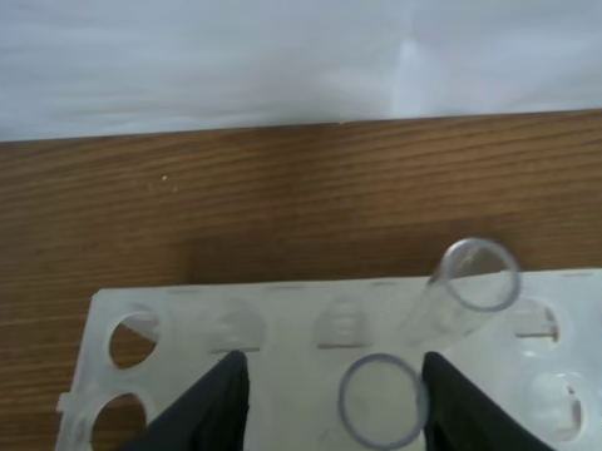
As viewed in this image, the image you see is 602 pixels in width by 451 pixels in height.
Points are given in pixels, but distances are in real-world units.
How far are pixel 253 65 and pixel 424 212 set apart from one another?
131 millimetres

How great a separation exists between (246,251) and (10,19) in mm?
163

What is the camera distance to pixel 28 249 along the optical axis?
0.247 m

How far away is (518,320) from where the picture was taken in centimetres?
11.7

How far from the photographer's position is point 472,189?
24.4cm

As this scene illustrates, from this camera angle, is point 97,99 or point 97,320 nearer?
point 97,320

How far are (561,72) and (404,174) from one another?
0.114 m

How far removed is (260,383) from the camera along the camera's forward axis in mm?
116

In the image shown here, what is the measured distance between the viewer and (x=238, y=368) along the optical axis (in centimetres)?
9.2

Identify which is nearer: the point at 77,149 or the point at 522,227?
the point at 522,227

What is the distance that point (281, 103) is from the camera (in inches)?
10.26

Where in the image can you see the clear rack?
[284,312]

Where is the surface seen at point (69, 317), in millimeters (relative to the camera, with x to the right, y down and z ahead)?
(-123, 49, 226)

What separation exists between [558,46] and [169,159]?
0.805 ft

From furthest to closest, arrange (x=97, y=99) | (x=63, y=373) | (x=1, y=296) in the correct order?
(x=97, y=99) > (x=1, y=296) > (x=63, y=373)

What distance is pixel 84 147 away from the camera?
281mm

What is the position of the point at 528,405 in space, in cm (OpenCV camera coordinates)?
(6.4, 5.0, 10.8)

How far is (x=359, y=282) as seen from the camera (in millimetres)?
126
